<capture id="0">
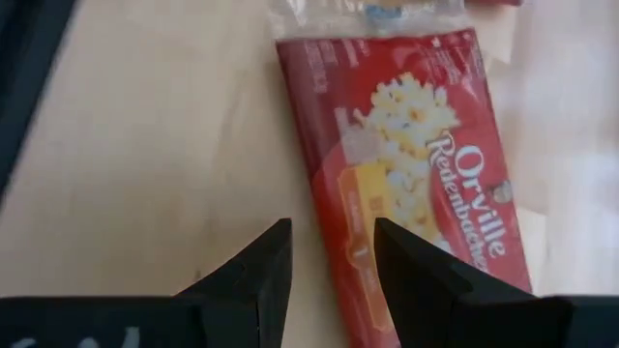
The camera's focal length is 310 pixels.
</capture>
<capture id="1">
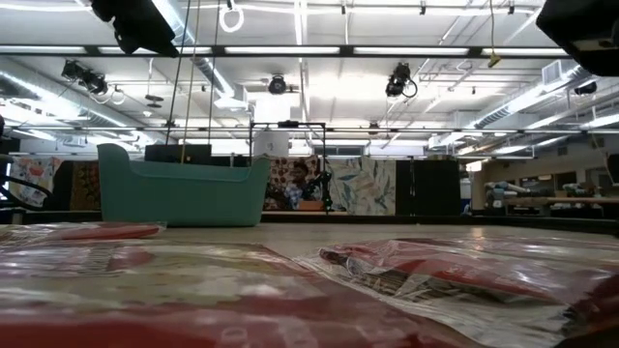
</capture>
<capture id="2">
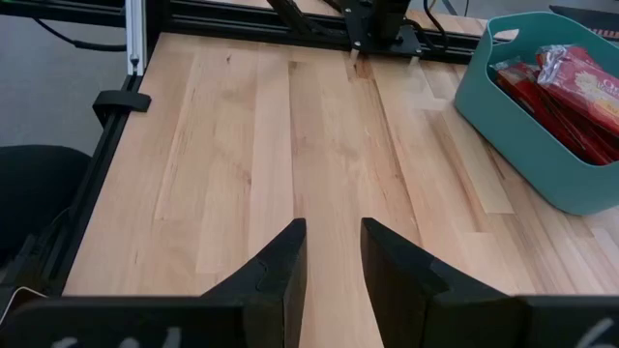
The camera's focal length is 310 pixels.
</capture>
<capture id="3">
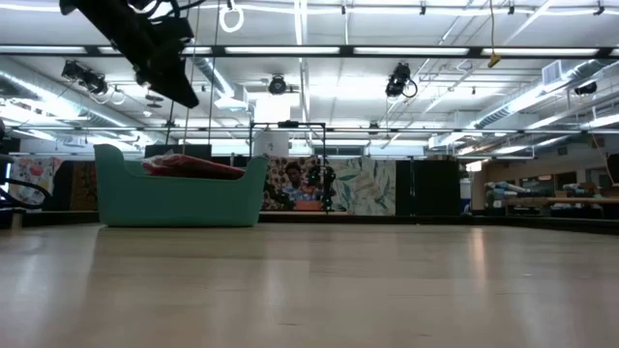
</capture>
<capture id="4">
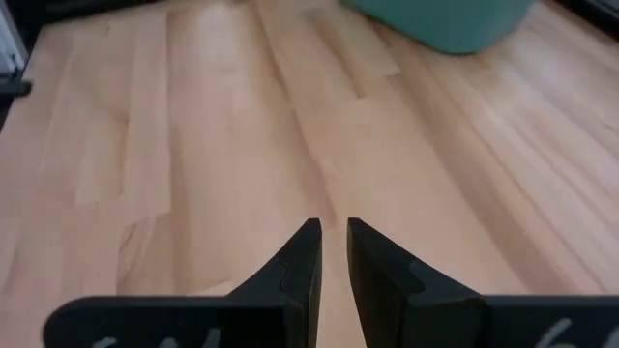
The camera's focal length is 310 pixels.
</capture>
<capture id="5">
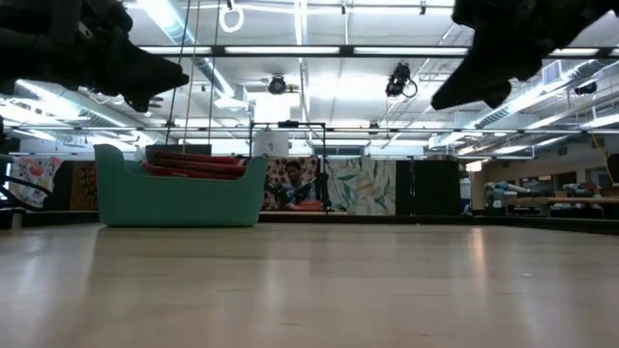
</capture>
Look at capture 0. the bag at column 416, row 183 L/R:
Right
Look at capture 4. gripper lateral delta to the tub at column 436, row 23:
Right: 13.3 cm
